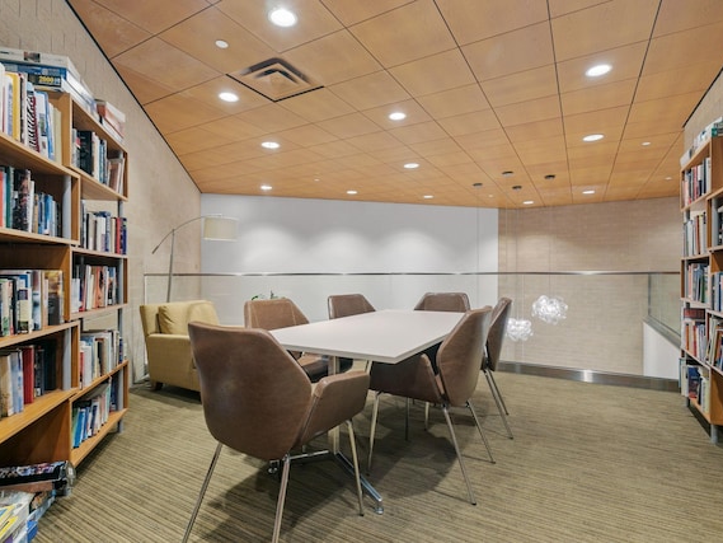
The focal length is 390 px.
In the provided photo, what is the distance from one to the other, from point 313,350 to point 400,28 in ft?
6.64

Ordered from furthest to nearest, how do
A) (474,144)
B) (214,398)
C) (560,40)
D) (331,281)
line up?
1. (331,281)
2. (474,144)
3. (560,40)
4. (214,398)

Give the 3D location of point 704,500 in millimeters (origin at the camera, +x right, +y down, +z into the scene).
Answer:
(1669, 1113, 1875)

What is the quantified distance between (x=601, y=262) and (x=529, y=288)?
3774 mm

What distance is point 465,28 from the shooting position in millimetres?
2382

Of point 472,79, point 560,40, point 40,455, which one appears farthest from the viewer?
point 472,79

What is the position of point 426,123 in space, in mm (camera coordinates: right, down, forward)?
(635, -1440, 3784)

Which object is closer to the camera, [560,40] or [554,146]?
[560,40]

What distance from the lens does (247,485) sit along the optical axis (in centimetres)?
204

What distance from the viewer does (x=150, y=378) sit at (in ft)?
12.0

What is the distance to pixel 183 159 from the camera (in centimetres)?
510

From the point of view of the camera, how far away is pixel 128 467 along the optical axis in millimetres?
2239

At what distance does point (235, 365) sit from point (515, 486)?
1599mm

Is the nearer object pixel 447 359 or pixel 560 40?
pixel 447 359

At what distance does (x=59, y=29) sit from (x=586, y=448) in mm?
4200

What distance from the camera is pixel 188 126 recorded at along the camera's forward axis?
405cm

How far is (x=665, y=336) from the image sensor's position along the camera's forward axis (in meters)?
4.29

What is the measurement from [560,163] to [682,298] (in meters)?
2.56

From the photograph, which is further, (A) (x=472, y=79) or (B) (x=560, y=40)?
(A) (x=472, y=79)

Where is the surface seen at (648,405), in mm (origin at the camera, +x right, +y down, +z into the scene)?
(2432, 1130, 3266)

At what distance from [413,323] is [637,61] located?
238 cm

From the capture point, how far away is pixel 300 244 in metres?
7.26

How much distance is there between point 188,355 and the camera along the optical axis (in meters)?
3.37
